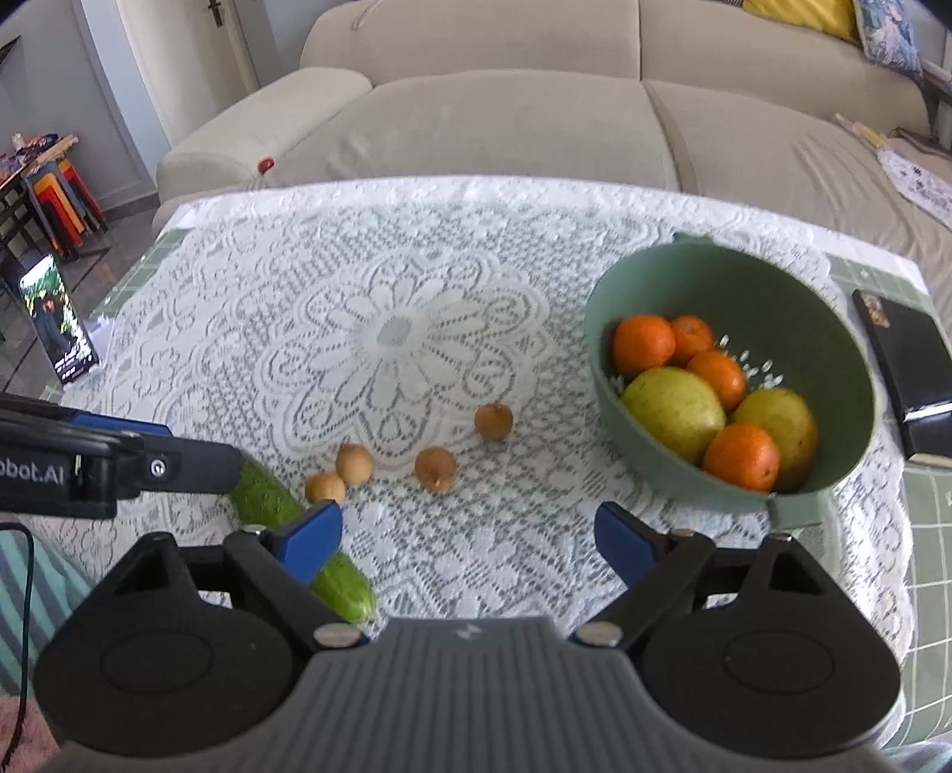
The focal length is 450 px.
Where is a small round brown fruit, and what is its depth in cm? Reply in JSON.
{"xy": [434, 468], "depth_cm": 27.7}
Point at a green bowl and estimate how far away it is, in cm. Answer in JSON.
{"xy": [772, 317], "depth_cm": 28.1}
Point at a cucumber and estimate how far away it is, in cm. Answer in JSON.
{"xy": [259, 497], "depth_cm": 25.8}
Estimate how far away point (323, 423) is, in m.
0.33
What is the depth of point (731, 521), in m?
0.25
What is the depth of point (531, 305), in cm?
37.8
